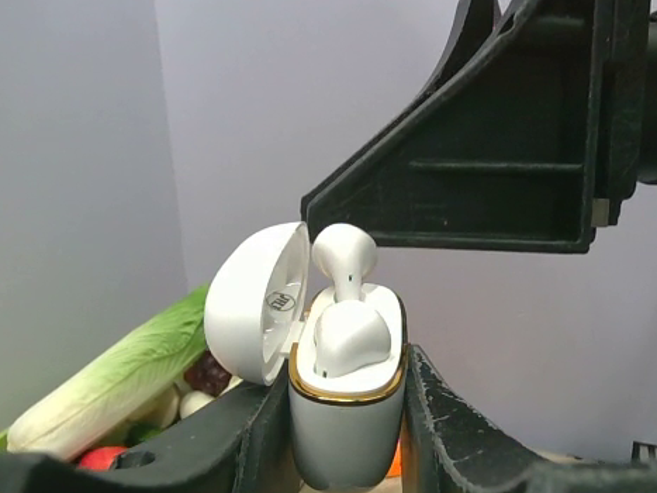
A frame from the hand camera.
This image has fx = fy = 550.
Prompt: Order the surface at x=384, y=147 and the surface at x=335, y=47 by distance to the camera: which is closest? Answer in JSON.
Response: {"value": "surface at x=384, y=147"}

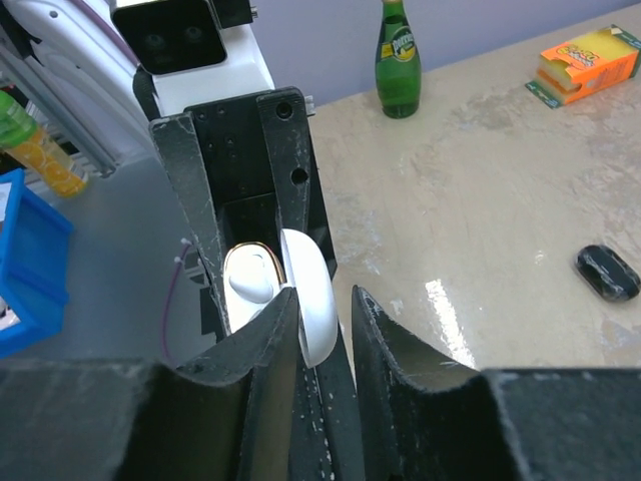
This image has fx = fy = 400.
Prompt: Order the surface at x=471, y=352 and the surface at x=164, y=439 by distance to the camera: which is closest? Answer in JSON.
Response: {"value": "surface at x=164, y=439"}

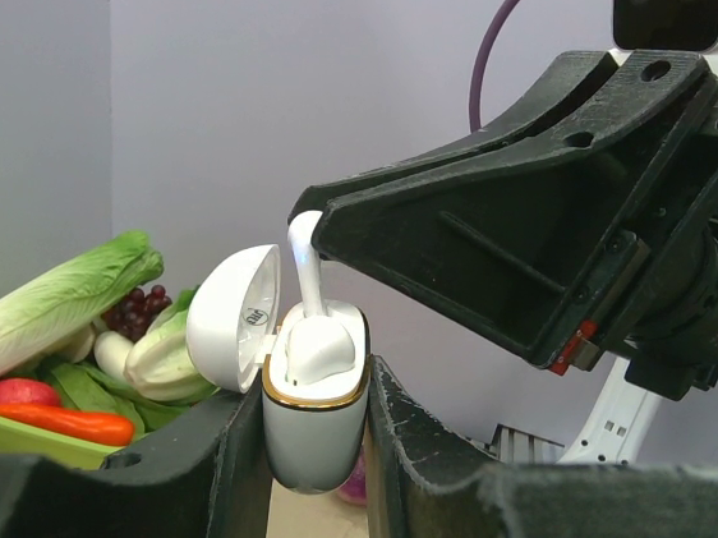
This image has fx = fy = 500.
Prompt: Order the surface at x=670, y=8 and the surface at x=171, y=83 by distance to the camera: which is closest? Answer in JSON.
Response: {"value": "surface at x=670, y=8"}

